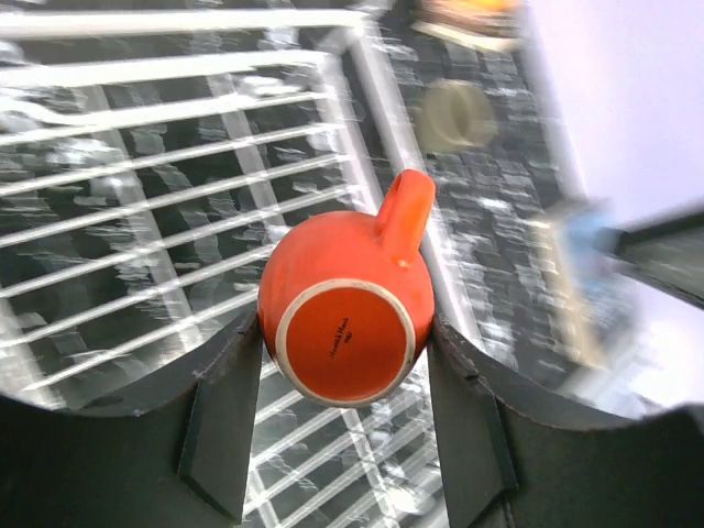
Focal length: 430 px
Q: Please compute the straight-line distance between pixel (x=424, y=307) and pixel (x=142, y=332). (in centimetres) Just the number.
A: 24.0
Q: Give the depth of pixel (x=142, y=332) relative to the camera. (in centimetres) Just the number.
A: 29.6
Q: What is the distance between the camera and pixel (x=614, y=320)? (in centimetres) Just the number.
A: 60.9
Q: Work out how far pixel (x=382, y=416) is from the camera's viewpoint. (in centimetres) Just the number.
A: 40.0
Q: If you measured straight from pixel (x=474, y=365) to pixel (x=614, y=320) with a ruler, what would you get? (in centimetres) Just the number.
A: 61.9
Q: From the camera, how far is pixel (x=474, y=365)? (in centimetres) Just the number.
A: 9.8
